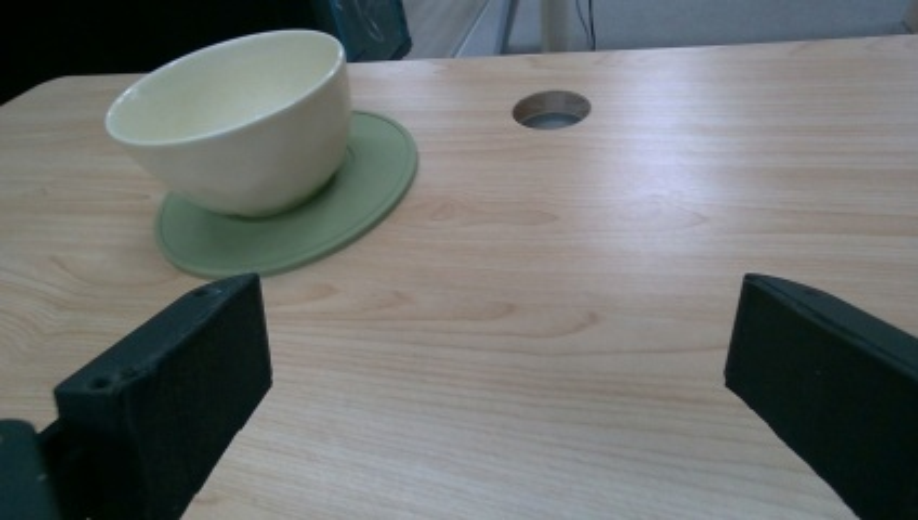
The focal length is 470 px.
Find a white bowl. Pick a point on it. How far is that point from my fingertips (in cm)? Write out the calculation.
Where the fingertips would meet: at (495, 287), depth: about 11.2 cm
White bowl: at (247, 105), depth: about 29.6 cm
Ahead = object depth - fingertip depth = 29.6 - 11.2 = 18.4 cm
Right of the fingertips: about -14.1 cm
Down from the fingertips: about -10.4 cm
Total distance = sqrt(ahead^2 + right^2 + down^2) = sqrt(18.4^2 + (-14.1)^2 + (-10.4)^2) = 25.4 cm
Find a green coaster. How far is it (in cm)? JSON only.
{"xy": [217, 245], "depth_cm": 25.2}
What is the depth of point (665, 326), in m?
0.180
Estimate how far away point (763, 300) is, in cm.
8.1
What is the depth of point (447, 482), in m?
0.153
